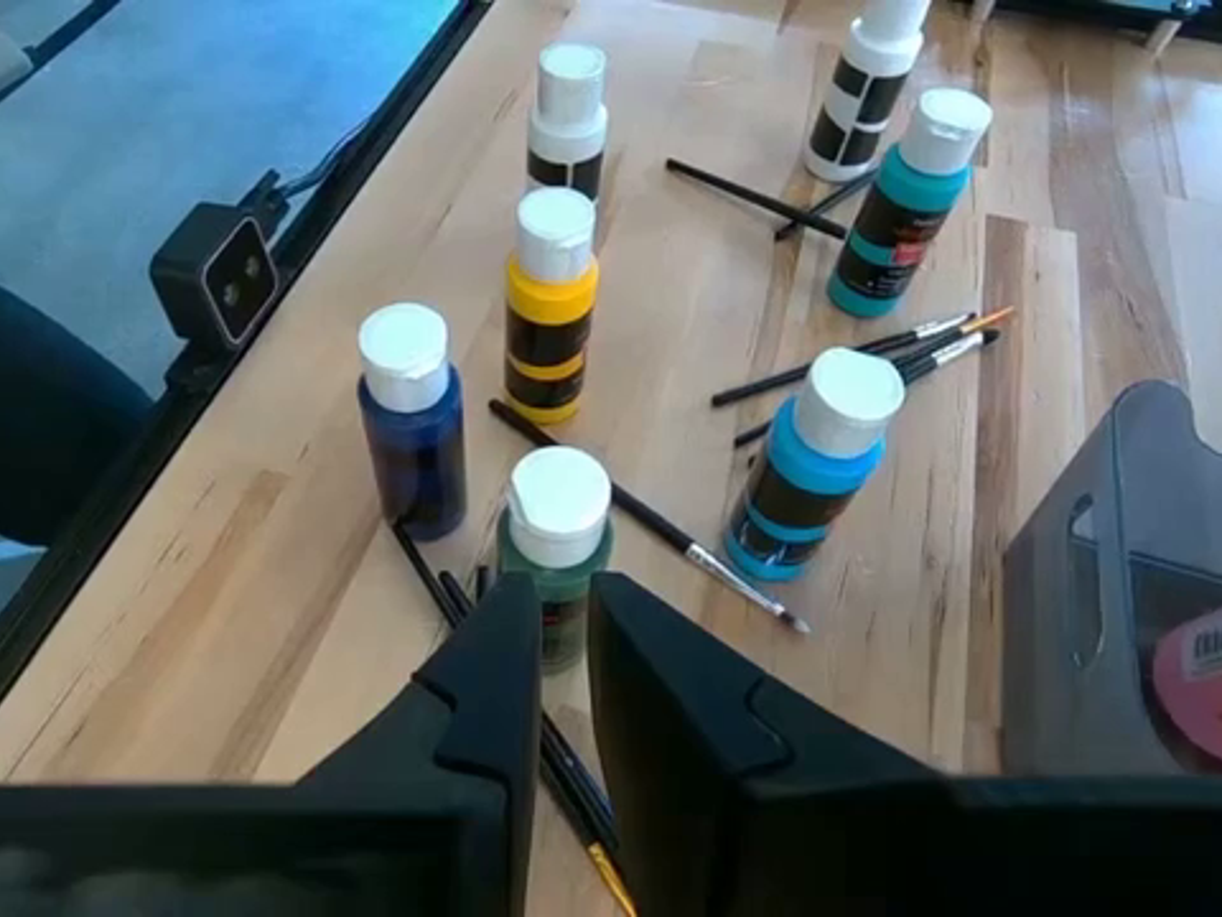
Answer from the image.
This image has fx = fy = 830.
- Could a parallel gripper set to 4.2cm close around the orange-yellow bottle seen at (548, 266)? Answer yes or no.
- Yes.
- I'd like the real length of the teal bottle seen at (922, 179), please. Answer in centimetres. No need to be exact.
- ~10cm.
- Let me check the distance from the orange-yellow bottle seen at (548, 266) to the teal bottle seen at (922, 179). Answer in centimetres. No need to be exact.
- ~17cm.
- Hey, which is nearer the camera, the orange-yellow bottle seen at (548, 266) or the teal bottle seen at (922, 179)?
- The orange-yellow bottle.
